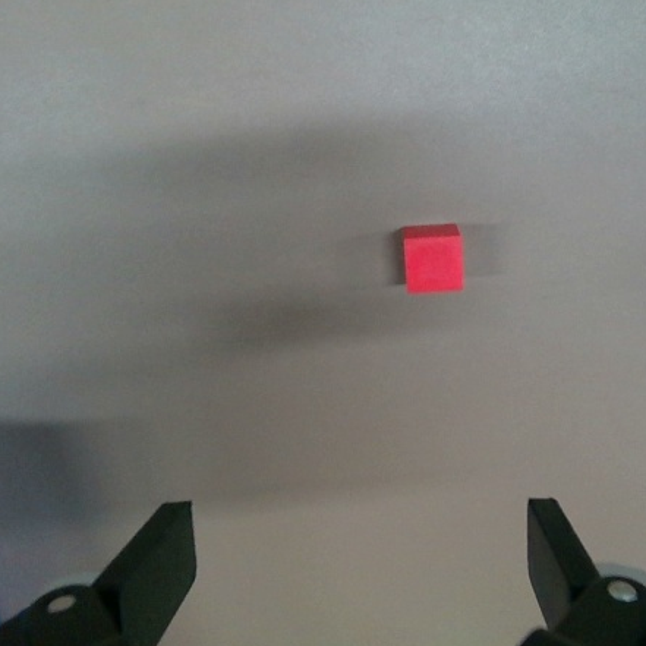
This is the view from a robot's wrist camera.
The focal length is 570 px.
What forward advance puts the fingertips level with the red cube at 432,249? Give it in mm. Only counting the approach direction, the red cube at 432,249 is forward of the fingertip plane by 193 mm.
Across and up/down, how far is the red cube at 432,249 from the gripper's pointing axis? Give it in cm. The sideways and vertical offset from the gripper's axis to the red cube at 432,249 is 3.3 cm to the right and 7.1 cm up.
